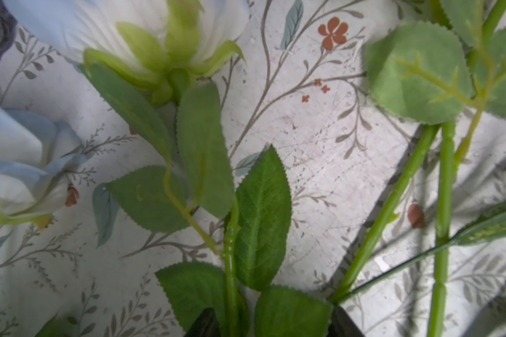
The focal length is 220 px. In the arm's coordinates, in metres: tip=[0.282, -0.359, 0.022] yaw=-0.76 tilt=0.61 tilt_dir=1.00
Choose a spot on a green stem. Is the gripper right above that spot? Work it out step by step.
Green stem: at (232, 280)
Going straight down, the gripper lands at: (272, 308)
Offset right in the picture: about -0.019 m
Offset up in the picture: about 0.013 m
Picture right, in the arm's axes = (cos(yaw), sin(yaw)) = (cos(-0.76), sin(-0.76)) = (0.725, -0.689)
Picture up, in the arm's axes = (-sin(yaw), cos(yaw)) = (0.689, 0.725)
Move = offset right * picture right + offset up * picture up = -0.019 * (0.725, -0.689) + 0.013 * (0.689, 0.725) = (-0.005, 0.023) m
Target = tip + move = (0.282, -0.359) + (-0.005, 0.023) = (0.277, -0.336) m
Length of the move = sqrt((-0.005)^2 + 0.023^2) = 0.024 m
Lined up (within 0.02 m)? 0.024 >= 0.02, so no
